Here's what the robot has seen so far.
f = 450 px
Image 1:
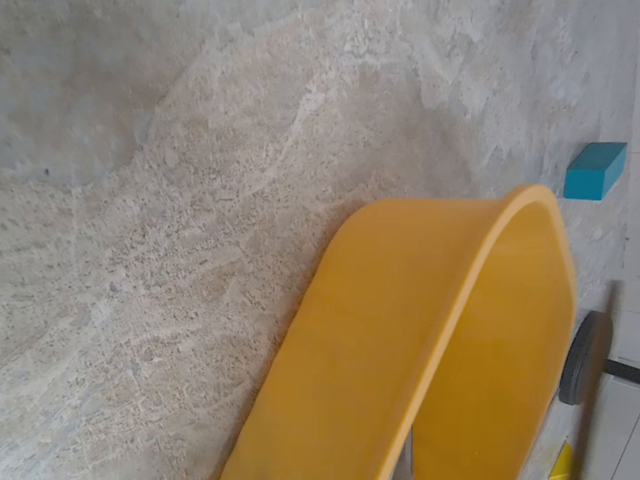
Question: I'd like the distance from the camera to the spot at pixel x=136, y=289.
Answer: 12.8 cm

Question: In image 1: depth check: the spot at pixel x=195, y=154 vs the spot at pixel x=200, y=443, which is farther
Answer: the spot at pixel x=200, y=443

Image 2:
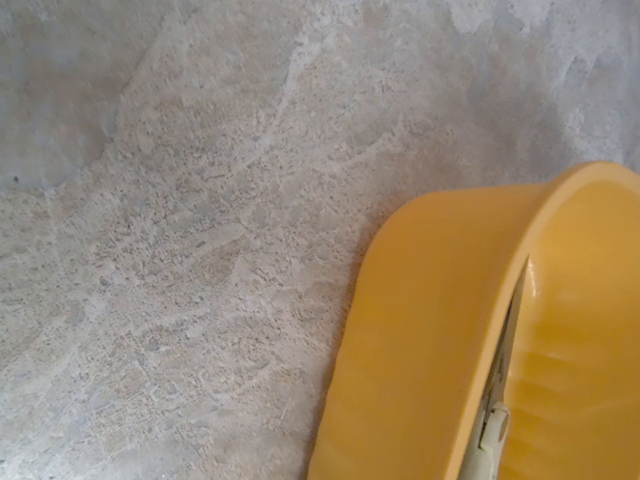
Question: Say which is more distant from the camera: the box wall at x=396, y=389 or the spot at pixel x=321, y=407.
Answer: the spot at pixel x=321, y=407

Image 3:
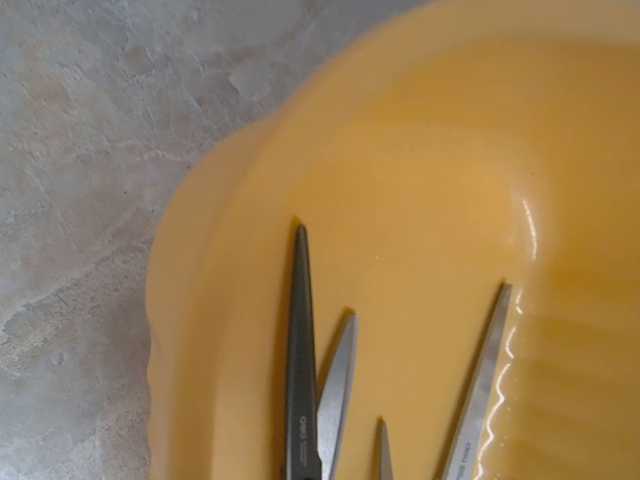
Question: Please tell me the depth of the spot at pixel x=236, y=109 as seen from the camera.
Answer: 16.8 cm

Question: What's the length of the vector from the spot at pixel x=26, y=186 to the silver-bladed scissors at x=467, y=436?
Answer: 18.8 cm

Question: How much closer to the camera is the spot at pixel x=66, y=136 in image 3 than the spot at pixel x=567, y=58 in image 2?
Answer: 13.6 cm

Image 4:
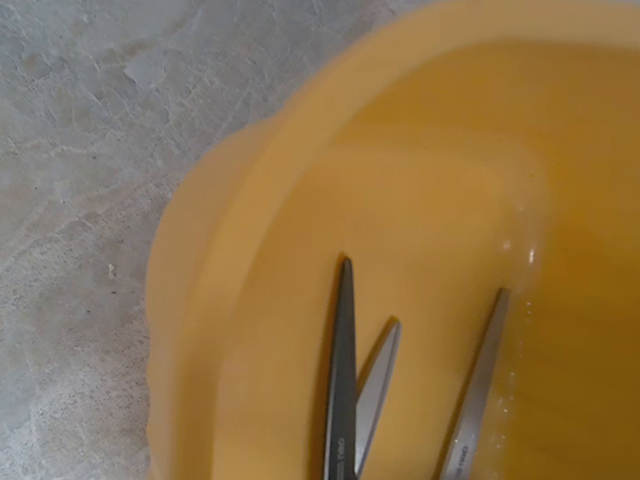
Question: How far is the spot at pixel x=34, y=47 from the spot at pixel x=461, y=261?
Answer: 18.0 cm

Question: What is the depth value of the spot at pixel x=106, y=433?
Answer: 15.1 cm

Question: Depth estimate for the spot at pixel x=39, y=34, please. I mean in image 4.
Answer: 15.5 cm

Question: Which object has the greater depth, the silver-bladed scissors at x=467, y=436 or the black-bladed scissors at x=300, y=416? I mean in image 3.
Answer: the silver-bladed scissors

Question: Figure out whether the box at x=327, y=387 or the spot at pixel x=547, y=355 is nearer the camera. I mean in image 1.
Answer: the box at x=327, y=387

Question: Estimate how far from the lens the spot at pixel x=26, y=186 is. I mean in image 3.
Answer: 13.3 cm

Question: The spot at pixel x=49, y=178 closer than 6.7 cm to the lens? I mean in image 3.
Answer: no

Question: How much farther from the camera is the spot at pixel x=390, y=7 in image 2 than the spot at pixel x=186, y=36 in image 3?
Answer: 2.8 cm

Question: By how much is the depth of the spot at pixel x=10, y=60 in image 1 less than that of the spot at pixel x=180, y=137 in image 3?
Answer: 6.6 cm

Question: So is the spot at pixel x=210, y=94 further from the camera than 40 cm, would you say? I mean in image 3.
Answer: no

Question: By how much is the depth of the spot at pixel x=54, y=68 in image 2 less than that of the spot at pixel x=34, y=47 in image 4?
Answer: 4.5 cm

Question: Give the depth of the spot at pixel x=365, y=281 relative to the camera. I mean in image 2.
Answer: 18.5 cm

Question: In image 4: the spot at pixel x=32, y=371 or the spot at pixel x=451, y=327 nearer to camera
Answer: the spot at pixel x=32, y=371

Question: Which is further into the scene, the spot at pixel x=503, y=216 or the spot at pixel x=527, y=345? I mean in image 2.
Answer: the spot at pixel x=527, y=345

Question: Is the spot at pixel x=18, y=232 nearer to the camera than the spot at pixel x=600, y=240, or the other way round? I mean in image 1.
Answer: the spot at pixel x=18, y=232

